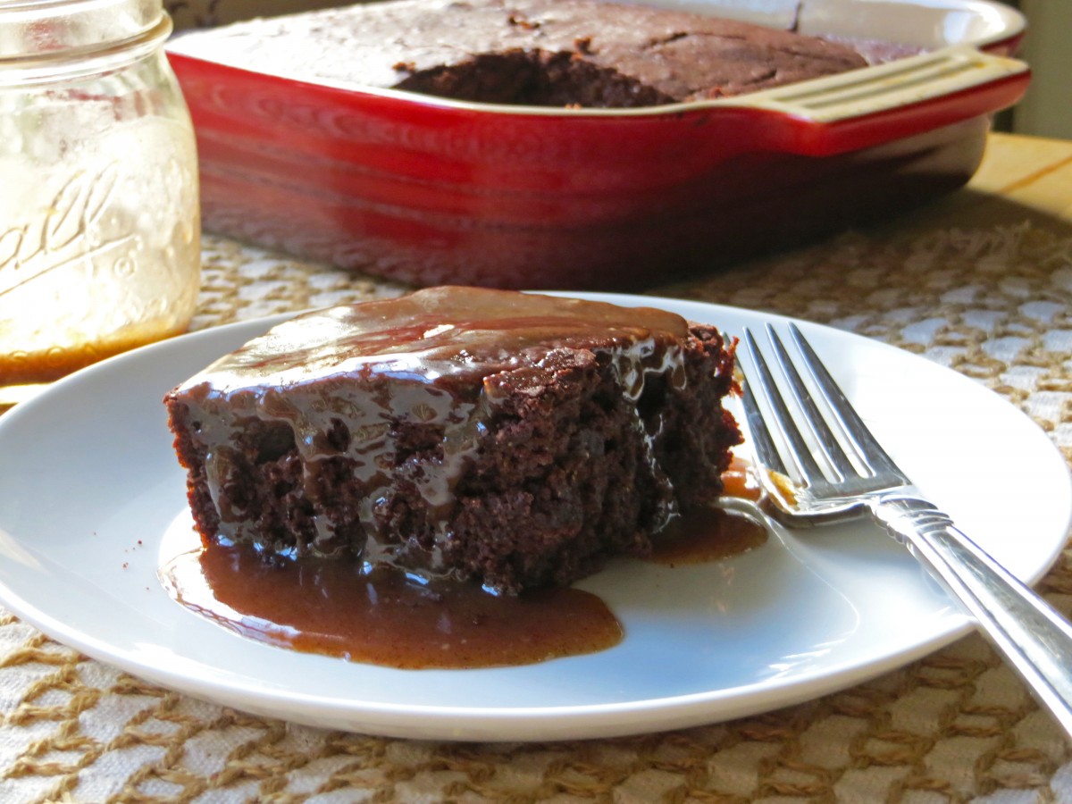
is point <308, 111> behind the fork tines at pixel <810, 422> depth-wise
yes

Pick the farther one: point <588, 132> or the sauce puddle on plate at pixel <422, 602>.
point <588, 132>

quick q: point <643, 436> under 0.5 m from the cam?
yes

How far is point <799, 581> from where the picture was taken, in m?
0.353 m

